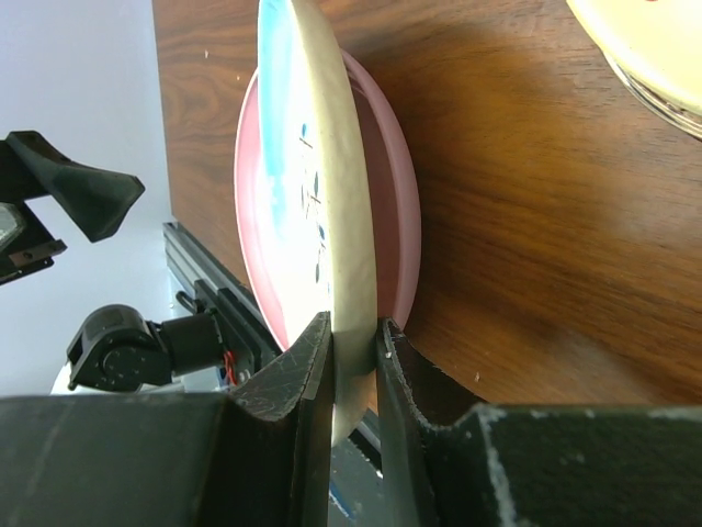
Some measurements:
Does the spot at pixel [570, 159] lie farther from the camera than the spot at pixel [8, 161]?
no

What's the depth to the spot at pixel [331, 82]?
approximately 4.5 inches

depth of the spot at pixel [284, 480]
approximately 2.2 inches

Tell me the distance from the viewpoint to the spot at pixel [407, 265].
approximately 6.2 inches

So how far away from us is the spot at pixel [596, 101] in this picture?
approximately 5.3 inches

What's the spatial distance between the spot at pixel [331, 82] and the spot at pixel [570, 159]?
approximately 3.3 inches

